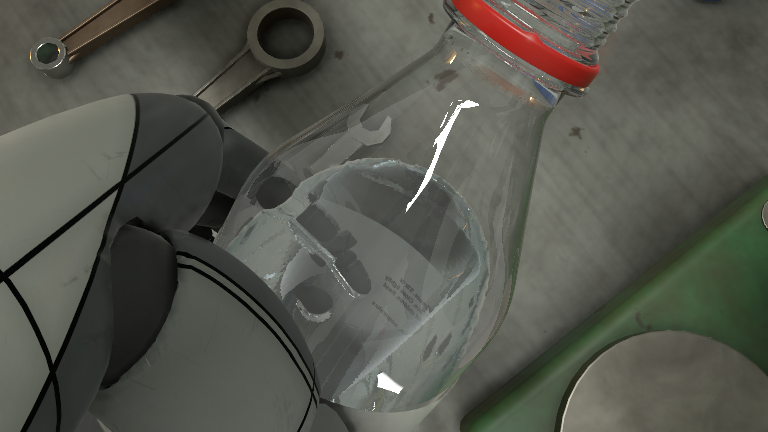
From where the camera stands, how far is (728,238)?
311 millimetres

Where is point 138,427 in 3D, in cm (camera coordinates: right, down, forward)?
(-3.6, 3.1, 8.3)

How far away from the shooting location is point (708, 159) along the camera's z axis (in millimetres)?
361

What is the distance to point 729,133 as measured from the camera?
365 millimetres

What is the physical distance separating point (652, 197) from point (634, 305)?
0.086 metres

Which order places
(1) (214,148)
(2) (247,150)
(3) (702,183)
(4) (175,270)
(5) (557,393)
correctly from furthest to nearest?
(3) (702,183), (5) (557,393), (2) (247,150), (1) (214,148), (4) (175,270)

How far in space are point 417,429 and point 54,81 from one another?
0.316m

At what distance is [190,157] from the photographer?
109mm

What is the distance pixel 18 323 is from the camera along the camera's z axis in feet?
0.198

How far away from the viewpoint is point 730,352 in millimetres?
289

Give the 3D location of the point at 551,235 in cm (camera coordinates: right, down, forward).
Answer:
(10.3, 1.2, 35.1)

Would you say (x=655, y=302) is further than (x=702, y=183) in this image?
No

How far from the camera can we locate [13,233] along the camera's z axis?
6.6cm

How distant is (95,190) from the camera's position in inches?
3.19

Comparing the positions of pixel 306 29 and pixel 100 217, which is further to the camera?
pixel 306 29

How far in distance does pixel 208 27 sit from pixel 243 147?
26.8 cm

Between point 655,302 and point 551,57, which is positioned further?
point 655,302

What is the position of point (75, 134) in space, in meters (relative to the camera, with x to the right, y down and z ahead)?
(-0.048, -0.013, 0.089)

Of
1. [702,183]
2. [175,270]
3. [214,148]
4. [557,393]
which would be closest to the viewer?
[175,270]

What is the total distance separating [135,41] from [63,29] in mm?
49

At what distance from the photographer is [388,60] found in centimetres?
37.5

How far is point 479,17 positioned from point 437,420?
272 mm

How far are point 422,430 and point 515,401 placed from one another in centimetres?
6.3
